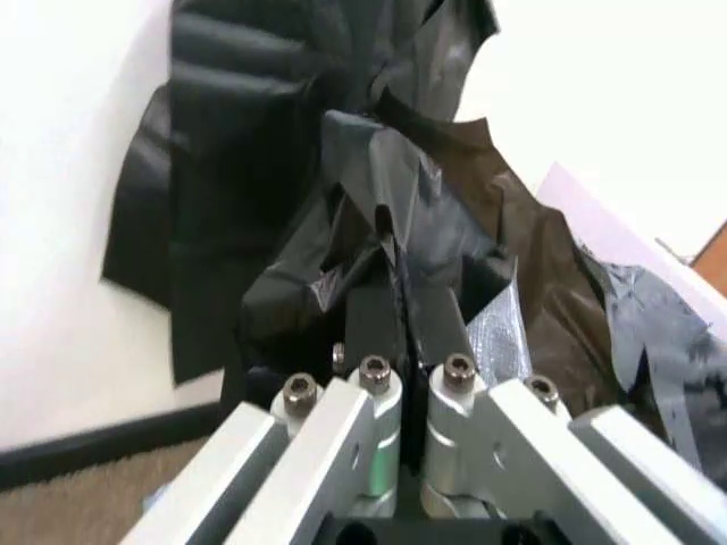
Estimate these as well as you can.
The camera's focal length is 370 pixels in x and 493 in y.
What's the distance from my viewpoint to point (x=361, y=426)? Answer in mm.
Approximately 77 mm.

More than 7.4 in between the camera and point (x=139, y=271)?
Yep

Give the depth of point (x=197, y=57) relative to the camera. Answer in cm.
24 cm from the camera.

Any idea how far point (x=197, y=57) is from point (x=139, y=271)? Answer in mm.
Approximately 160 mm.

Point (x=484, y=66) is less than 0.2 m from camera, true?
Nope

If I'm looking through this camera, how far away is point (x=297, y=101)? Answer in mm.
Maybe 277 mm.

